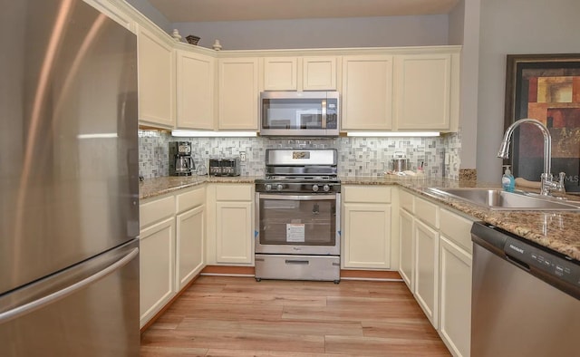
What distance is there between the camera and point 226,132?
3.55 metres

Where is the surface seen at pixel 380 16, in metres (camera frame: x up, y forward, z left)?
(1.63, 3.59, -0.91)

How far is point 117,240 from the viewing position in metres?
1.51

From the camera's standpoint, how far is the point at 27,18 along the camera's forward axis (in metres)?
1.02

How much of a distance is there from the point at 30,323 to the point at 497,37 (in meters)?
3.87

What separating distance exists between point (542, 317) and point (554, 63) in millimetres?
3027

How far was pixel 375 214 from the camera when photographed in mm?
3143

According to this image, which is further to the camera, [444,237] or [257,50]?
[257,50]

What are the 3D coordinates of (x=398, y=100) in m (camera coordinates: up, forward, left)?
(0.73, 3.33, -1.01)

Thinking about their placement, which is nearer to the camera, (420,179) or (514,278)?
(514,278)

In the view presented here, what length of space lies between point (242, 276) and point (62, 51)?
250cm

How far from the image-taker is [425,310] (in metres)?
2.25

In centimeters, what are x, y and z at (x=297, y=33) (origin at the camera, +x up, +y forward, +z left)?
(150, 369, -8)

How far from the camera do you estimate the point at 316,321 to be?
7.78ft

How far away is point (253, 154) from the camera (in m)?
3.78

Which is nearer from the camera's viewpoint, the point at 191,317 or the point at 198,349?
the point at 198,349

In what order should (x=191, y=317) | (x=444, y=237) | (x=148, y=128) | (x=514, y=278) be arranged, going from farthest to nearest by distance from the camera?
(x=148, y=128) > (x=191, y=317) > (x=444, y=237) > (x=514, y=278)

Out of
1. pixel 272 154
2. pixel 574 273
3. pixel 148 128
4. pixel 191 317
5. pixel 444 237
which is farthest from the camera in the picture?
pixel 272 154

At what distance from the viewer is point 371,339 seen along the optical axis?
214 cm

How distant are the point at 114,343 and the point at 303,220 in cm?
188

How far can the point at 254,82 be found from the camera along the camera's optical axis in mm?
3438

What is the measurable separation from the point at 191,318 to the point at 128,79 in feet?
5.31

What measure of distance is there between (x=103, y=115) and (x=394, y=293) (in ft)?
8.06
